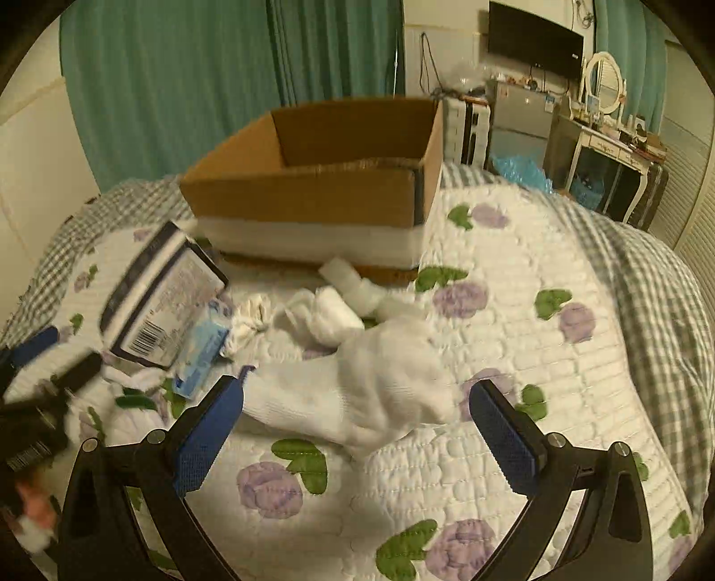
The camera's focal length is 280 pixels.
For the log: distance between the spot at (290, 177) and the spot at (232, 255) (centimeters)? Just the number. 13.1
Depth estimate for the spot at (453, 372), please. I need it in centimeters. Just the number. 18.8
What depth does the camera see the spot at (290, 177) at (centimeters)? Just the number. 16.4
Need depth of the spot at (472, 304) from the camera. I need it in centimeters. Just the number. 21.9
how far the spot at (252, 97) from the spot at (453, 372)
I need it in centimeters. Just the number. 182.7
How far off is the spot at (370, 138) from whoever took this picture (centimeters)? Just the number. 29.3
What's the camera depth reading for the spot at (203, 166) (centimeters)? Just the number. 21.6
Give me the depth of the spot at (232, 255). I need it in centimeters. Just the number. 25.9
